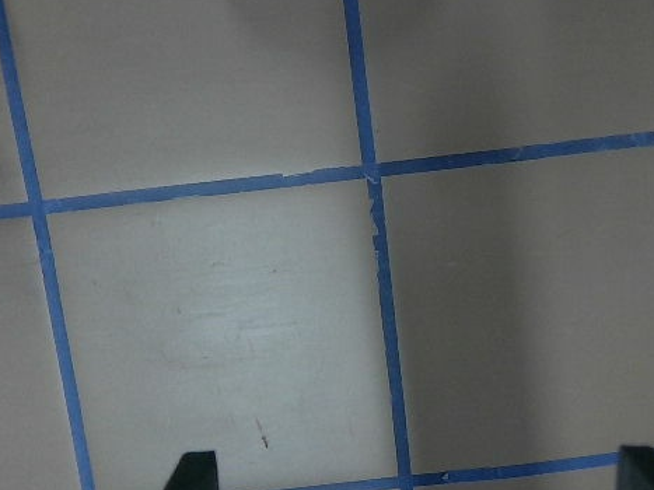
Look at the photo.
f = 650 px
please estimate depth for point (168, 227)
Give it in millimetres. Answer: 471 millimetres
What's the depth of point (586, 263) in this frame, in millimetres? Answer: 462 millimetres
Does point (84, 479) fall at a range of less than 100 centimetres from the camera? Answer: Yes
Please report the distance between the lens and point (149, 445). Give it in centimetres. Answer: 50.2 centimetres
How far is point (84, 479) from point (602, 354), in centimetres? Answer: 40.2 centimetres
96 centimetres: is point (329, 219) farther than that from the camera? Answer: No
